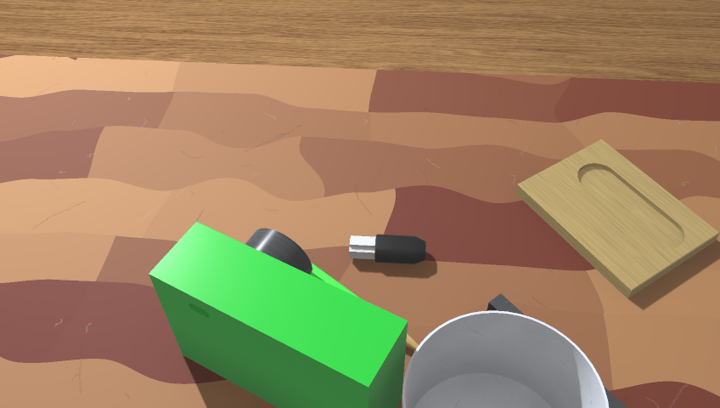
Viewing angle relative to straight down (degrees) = 41
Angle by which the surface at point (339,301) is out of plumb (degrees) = 90
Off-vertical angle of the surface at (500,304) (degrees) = 89
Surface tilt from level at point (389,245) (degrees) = 1
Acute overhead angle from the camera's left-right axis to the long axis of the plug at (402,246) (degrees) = 4
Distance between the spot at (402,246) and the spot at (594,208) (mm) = 121
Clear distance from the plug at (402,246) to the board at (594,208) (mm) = 74
